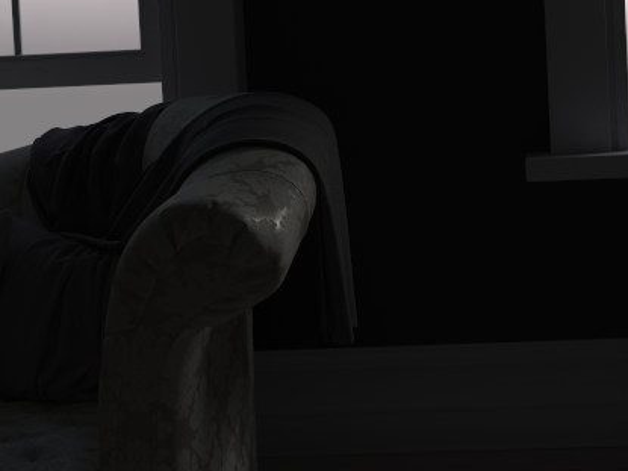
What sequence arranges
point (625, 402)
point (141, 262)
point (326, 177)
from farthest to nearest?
1. point (625, 402)
2. point (326, 177)
3. point (141, 262)

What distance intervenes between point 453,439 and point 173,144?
4.85ft

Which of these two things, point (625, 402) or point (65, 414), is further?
point (625, 402)

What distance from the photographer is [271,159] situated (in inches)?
110

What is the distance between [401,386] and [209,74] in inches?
44.4

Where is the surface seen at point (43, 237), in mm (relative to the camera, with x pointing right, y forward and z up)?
(-659, 3408, 0)

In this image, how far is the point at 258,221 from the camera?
254 cm

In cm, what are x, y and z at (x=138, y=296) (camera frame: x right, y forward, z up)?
(-33, 259, -11)

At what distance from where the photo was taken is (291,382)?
4.27 meters

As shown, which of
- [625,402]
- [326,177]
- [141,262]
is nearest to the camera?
[141,262]

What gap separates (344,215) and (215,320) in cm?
71

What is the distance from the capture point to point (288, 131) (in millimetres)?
2925

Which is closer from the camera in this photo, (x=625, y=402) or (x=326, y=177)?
(x=326, y=177)

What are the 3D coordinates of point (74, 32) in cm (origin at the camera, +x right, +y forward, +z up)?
(-74, 425, 63)

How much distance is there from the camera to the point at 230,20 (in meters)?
4.05

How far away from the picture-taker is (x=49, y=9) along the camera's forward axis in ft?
14.0

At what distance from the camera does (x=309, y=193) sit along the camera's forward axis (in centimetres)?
278

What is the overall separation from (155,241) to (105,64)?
69.9 inches

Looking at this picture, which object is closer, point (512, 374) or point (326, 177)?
point (326, 177)

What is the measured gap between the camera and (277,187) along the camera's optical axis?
2.69 m

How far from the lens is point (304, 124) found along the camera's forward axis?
3.01 meters

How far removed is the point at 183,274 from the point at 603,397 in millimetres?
1967

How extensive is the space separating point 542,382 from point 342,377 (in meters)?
0.62
